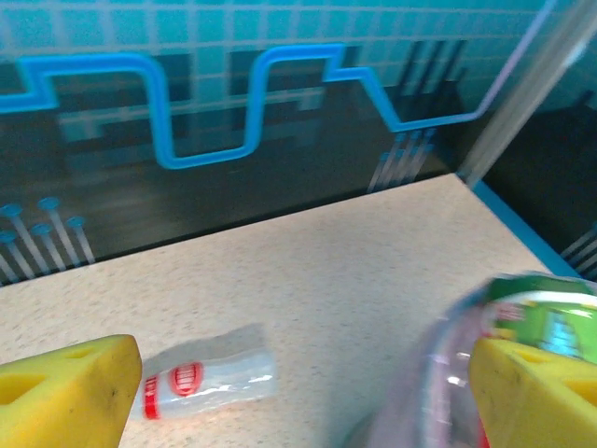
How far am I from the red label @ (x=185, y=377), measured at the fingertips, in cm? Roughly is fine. It's 35 cm.
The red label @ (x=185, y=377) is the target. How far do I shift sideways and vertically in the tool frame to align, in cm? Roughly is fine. Move 13 cm left and 25 cm down.
